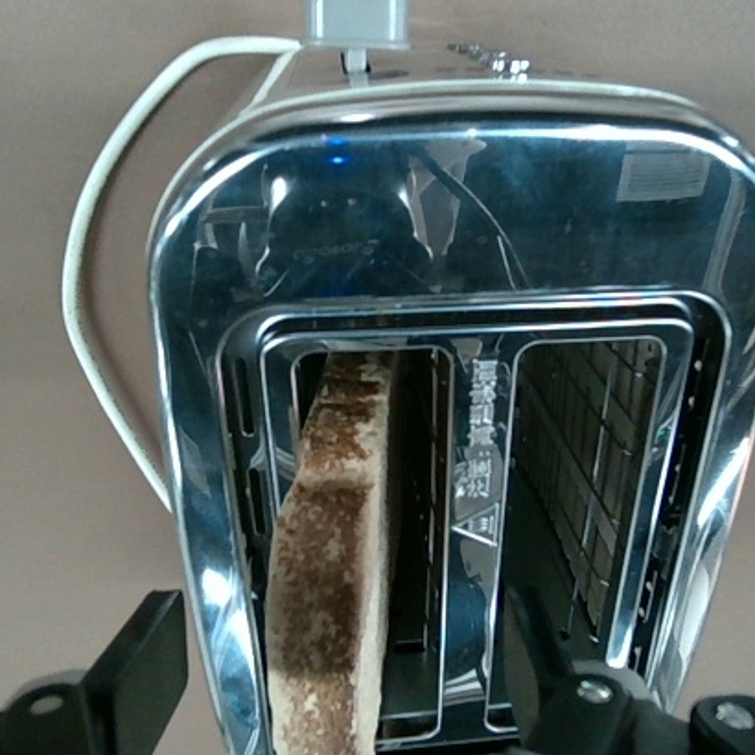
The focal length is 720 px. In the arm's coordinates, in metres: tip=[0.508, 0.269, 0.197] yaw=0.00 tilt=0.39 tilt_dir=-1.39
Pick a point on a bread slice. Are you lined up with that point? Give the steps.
Bread slice: pixel (336, 531)
Spot straight below the gripper: (347, 616)
Offset right in the picture ≈ -0.001 m
Offset up in the picture ≈ 0.027 m
Picture right, in the arm's axes = (cos(yaw), sin(yaw)) = (cos(0.00), sin(0.00)) = (1.000, 0.000)
Picture up, in the arm's axes = (-sin(yaw), cos(yaw)) = (0.000, 1.000)
Move = offset right × picture right + offset up × picture up = -0.001 × (1.000, 0.000) + 0.027 × (0.000, 1.000) = (-0.001, 0.027) m
Target = tip + move = (0.508, 0.269) + (-0.001, 0.027) = (0.507, 0.296) m
Distance to move = √((-0.001)² + 0.027²) = 0.027 m
Lined up (within 0.02 m)? 0.027 ≥ 0.02, so no
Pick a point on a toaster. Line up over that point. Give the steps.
Toaster: pixel (560, 245)
Spot straight below the gripper: (347, 616)
Offset right in the picture ≈ 0.050 m
Offset up in the picture ≈ 0.079 m
Picture right, in the arm's axes = (cos(yaw), sin(yaw)) = (cos(0.00), sin(0.00)) = (1.000, 0.000)
Picture up, in the arm's axes = (-sin(yaw), cos(yaw)) = (0.000, 1.000)
Move = offset right × picture right + offset up × picture up = 0.050 × (1.000, 0.000) + 0.079 × (0.000, 1.000) = (0.050, 0.079) m
Target = tip + move = (0.508, 0.269) + (0.050, 0.079) = (0.558, 0.348) m
Distance to move = √(0.050² + 0.079²) = 0.093 m
Lined up to begin with (within 0.02 m)? 0.093 ≥ 0.02, so no
